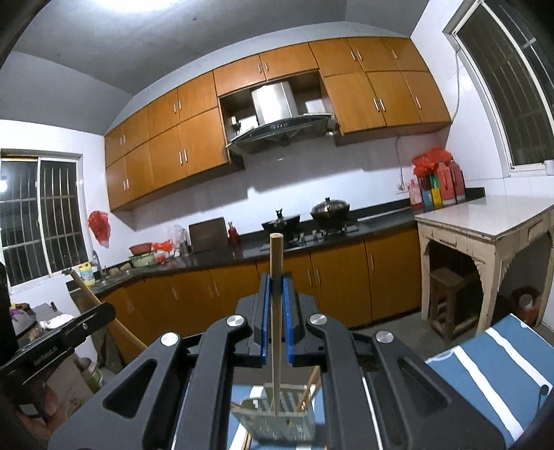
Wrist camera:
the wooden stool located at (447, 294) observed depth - 0.9m.
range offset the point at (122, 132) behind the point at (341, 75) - 0.4m.
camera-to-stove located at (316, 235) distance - 1.6m.
